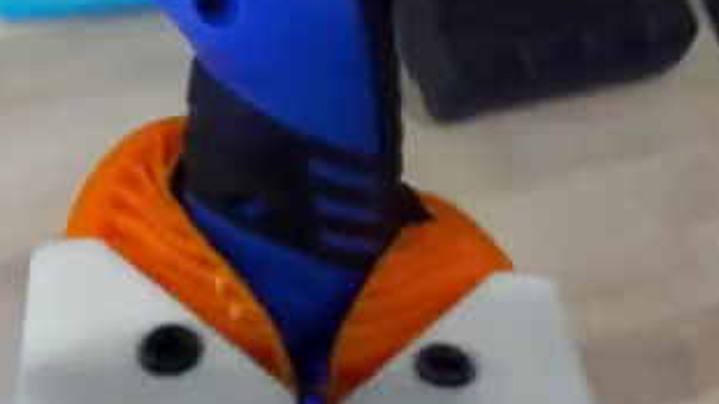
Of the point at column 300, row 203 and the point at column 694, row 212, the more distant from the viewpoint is the point at column 694, row 212.
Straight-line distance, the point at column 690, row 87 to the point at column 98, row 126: 0.39 meters.
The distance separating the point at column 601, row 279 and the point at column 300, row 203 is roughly 0.43 meters.
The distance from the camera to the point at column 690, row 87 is 0.57 meters.
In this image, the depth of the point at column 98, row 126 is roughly 0.53 meters.
